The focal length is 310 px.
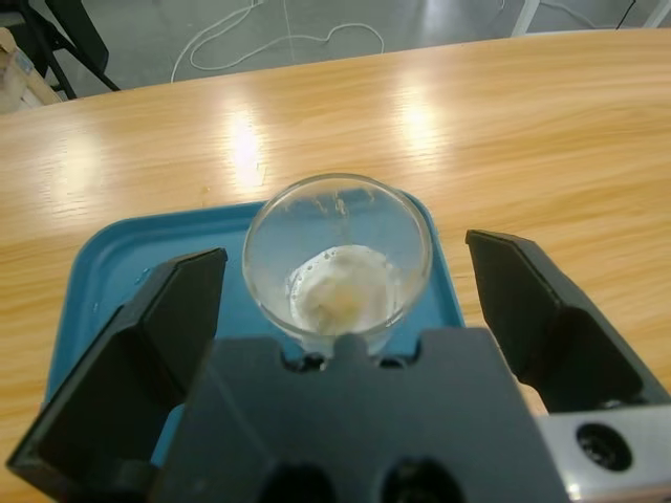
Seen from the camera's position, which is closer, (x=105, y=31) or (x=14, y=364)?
(x=14, y=364)

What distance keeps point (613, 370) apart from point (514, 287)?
0.03m

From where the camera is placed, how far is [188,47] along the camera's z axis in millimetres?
1612

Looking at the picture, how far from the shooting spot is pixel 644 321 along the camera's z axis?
19.1 centimetres

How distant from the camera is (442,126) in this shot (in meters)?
0.26

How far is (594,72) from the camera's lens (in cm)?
28.8

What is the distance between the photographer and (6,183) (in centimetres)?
25.5

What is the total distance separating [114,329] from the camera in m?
0.07

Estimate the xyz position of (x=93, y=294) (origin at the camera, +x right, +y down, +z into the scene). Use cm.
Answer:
(-16.7, 1.6, 20.7)

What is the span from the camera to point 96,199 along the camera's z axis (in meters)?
0.24

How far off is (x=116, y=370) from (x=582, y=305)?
0.11 metres

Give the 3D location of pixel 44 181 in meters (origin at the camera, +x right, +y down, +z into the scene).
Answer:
(-0.248, -0.075, 0.253)

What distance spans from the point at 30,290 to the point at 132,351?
0.22m

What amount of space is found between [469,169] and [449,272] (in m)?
0.09

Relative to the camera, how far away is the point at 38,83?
2.317 feet

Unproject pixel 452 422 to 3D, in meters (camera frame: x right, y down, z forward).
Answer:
(0.016, 0.022, 0.044)

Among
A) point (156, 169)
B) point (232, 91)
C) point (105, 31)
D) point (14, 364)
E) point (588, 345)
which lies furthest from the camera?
point (105, 31)

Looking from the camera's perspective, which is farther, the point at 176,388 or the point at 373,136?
the point at 373,136

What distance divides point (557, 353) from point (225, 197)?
0.23 meters

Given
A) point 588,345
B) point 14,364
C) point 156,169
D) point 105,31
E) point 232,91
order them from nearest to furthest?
point 588,345 → point 14,364 → point 156,169 → point 232,91 → point 105,31

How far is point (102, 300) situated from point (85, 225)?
2.72 inches

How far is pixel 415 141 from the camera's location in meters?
0.26

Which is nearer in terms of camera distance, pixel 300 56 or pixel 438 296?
pixel 438 296
